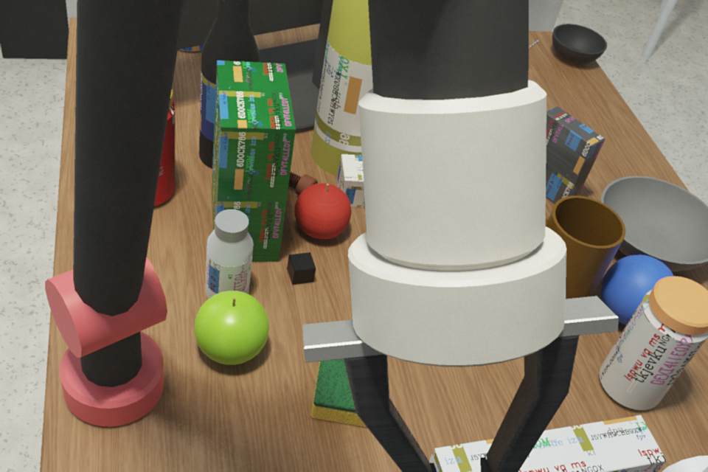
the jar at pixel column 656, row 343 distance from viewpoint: 69.9 cm
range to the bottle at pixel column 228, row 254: 73.1 cm
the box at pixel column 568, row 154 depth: 92.0 cm
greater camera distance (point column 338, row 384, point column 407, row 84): Point column 338, row 384
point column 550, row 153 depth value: 93.9 cm
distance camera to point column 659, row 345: 69.8 cm
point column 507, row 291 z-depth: 24.0 cm
